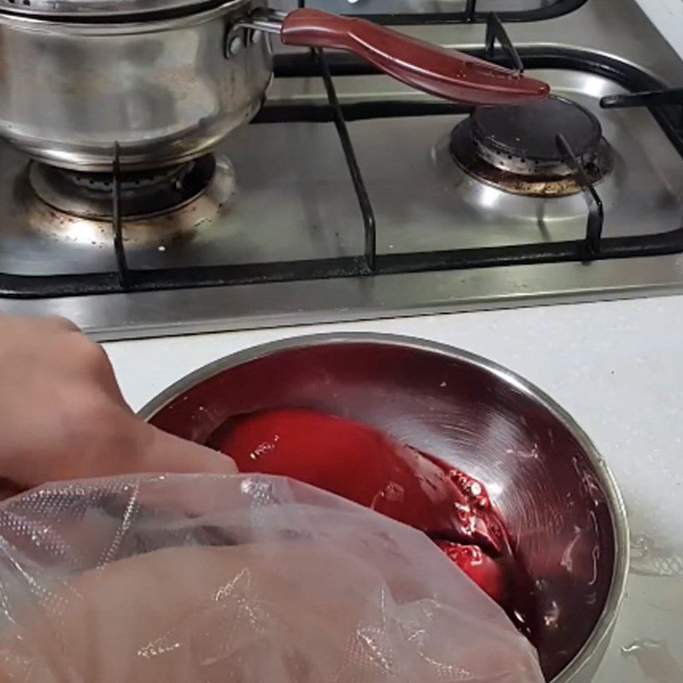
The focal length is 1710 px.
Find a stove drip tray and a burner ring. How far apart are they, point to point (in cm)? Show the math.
Stove drip tray: at (139, 202), depth ~ 101.6 cm
Burner ring: at (130, 189), depth ~ 101.4 cm
Offset in the image plane ~ 1.0 cm
Depth offset = 101.6 - 101.4 = 0.2 cm
Distance = sqrt(offset in the image plane**2 + depth offset**2) = sqrt(1.0**2 + 0.2**2) = 1.0 cm
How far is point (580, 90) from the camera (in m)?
1.173
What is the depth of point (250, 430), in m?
0.849
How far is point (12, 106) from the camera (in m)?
0.939
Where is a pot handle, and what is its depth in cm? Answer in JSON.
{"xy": [412, 60], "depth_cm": 93.2}
